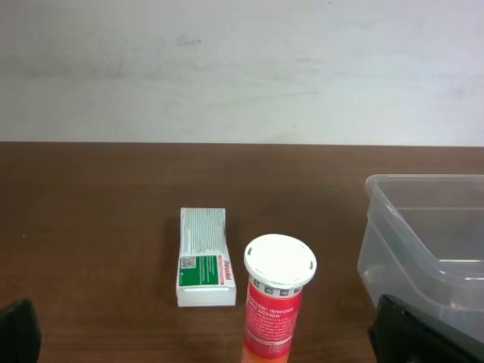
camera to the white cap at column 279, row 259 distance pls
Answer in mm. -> 162 millimetres.
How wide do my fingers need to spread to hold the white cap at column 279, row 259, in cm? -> 3.2 centimetres.
